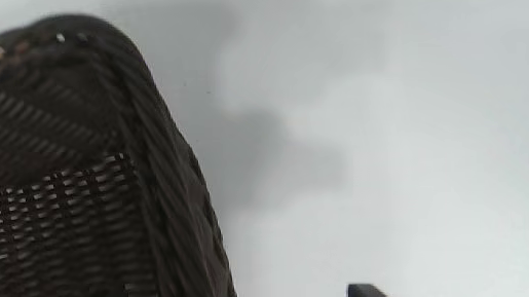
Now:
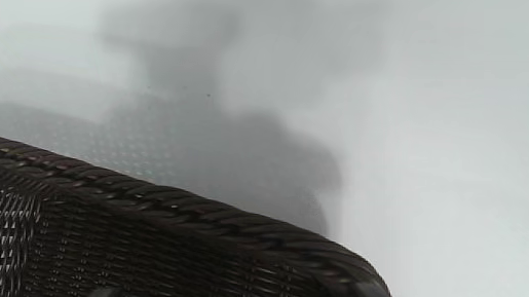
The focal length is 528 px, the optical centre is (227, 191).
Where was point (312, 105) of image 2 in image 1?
[297, 103]
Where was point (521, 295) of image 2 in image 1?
[505, 294]
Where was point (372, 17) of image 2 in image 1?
[356, 15]
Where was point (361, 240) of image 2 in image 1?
[345, 240]
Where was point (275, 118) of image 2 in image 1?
[260, 117]
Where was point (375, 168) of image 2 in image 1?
[359, 166]
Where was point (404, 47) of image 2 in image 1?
[388, 45]
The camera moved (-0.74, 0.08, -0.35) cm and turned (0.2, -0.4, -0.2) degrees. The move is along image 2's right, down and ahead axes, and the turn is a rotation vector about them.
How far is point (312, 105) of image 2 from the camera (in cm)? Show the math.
In image 1: (297, 103)
Lens distortion: small
With the camera's turn undone = (297, 103) rotated by (-0.2, 0.4, 0.2) degrees = (301, 105)
Disparity in x = 301 − 312 = -11 px
Pixels from centre = 301 − 227 = 74 px
Depth = (focal length × move right − pixels from centre × move ahead) ÷ disparity = (528 × (-0.74) − 74 × (-0.35)) ÷ (-11) = (-390.72 − (-25.9)) ÷ (-11) = -364.82 ÷ (-11) = 33.2 cm
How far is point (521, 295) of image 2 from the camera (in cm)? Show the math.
In image 1: (505, 294)
Lens distortion: too large to triangulate
Depth by eye ≈ 28.5 cm
